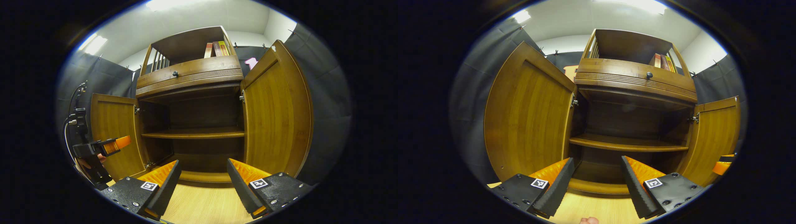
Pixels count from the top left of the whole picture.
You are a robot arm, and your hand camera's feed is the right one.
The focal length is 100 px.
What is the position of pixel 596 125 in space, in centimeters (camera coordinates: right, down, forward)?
(0.3, 9.1, 66.0)

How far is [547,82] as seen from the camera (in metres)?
0.202

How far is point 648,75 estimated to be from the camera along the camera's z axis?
0.316 meters

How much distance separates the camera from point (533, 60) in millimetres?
137

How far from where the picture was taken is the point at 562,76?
248 mm

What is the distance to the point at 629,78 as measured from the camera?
33.5 cm

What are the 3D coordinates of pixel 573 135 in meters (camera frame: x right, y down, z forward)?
(-0.099, 0.108, 0.407)

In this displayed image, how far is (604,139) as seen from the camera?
0.463 m

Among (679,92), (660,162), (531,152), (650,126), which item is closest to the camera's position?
(531,152)

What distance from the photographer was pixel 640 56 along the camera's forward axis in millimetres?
709

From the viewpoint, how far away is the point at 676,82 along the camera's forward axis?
0.314 metres

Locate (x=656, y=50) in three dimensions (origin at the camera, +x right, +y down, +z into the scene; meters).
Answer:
(0.508, -0.598, 0.565)

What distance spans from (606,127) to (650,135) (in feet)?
1.095

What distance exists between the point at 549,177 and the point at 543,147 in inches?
6.65

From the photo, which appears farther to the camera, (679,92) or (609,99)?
(609,99)

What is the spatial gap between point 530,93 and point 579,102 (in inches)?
10.91

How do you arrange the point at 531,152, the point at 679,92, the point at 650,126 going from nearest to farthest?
1. the point at 531,152
2. the point at 679,92
3. the point at 650,126

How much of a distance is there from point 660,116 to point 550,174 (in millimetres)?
755

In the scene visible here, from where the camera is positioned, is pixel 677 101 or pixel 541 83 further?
pixel 677 101

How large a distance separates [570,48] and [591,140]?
1383 mm

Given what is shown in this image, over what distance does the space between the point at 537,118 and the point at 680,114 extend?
2.062ft

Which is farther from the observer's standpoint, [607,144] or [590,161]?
[590,161]
